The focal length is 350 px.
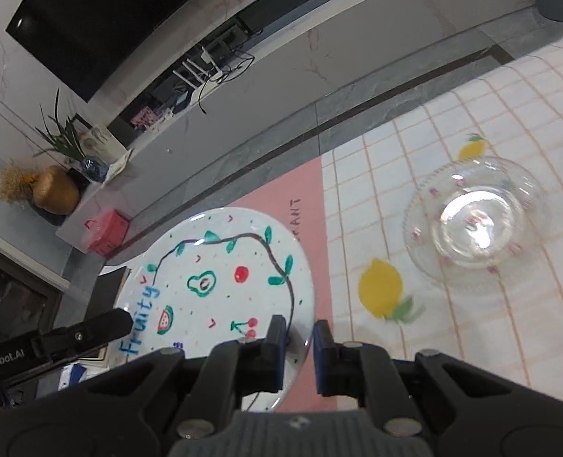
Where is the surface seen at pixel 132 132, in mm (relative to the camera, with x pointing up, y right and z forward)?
(569, -877, 1900)

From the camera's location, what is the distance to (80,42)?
1.333m

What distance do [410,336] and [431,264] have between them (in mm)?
70

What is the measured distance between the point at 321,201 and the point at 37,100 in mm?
2040

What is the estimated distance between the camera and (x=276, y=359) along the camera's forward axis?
95 mm

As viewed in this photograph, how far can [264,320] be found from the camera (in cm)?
16.6

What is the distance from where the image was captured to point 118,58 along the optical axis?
143.2cm

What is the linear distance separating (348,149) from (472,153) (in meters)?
0.179

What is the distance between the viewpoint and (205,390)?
0.069 m

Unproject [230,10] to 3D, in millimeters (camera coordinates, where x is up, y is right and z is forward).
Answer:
(988, -243, 1368)

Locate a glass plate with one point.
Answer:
(424, 251)

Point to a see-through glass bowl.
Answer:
[475, 220]

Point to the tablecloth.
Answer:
[541,350]

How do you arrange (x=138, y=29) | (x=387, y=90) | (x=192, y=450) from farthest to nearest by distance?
1. (x=138, y=29)
2. (x=387, y=90)
3. (x=192, y=450)

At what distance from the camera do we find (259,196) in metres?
0.546

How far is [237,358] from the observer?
0.291ft

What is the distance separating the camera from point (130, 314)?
0.659 ft

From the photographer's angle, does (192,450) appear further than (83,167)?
No

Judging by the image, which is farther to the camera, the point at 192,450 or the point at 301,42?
the point at 301,42

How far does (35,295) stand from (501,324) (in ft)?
9.912
